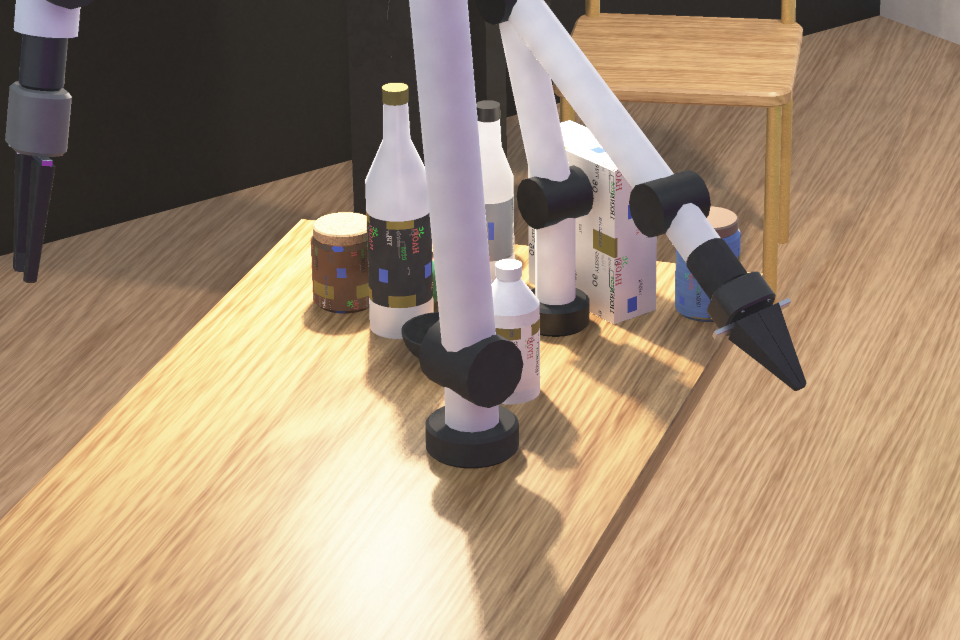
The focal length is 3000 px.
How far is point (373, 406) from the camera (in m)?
3.372
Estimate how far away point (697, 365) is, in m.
3.457
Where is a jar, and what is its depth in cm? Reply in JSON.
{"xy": [340, 263], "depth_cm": 356.9}
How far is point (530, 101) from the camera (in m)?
3.459
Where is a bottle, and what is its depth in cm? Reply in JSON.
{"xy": [397, 224], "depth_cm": 347.3}
